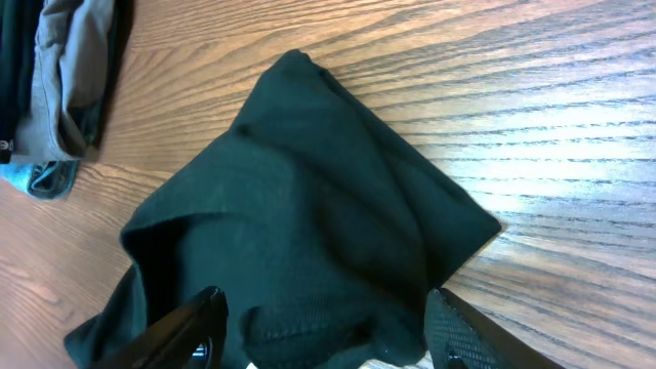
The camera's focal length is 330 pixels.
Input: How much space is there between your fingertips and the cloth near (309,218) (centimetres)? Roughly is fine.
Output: 7 cm.
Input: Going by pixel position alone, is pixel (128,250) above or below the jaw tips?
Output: Above.
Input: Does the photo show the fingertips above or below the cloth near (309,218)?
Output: Below.
